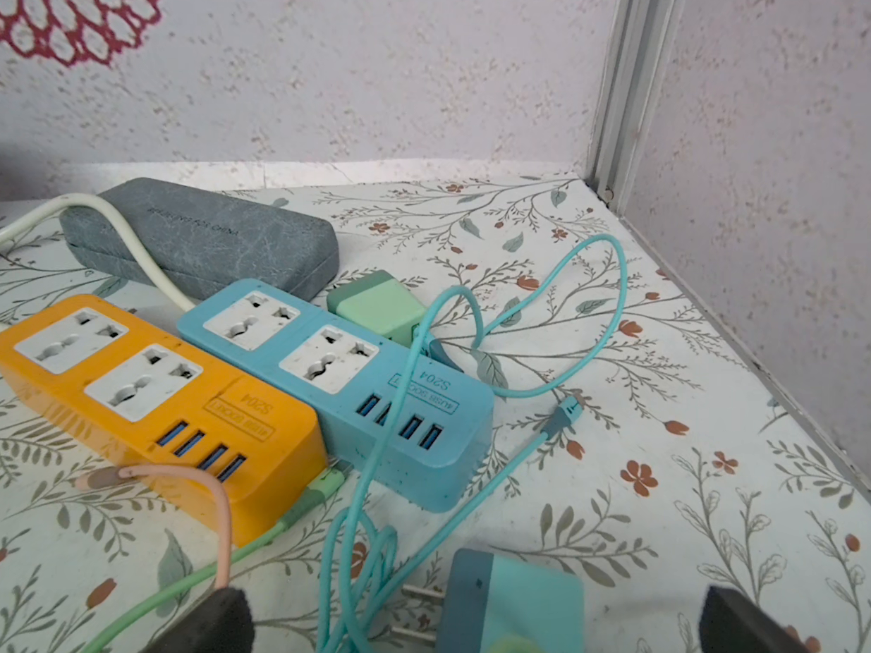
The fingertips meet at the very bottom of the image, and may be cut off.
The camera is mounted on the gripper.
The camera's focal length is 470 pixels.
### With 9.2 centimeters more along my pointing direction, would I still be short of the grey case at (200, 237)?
yes

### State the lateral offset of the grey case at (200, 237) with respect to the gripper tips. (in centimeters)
left by 17.3

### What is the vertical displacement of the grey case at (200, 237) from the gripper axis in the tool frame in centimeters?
up by 1.5

